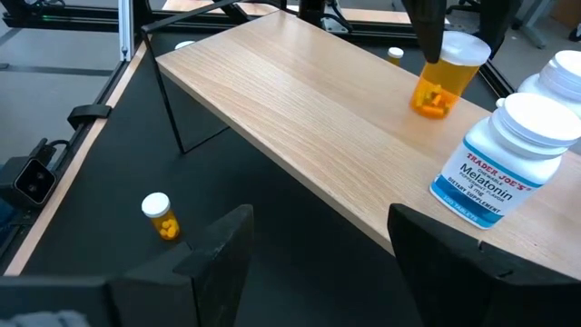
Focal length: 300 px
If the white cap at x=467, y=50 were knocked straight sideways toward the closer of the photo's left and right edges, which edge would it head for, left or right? right
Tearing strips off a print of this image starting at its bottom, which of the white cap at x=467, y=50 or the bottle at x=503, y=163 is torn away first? the bottle
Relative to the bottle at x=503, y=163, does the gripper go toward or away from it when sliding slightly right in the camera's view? toward
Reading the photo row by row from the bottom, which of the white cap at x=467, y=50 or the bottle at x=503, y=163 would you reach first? the bottle
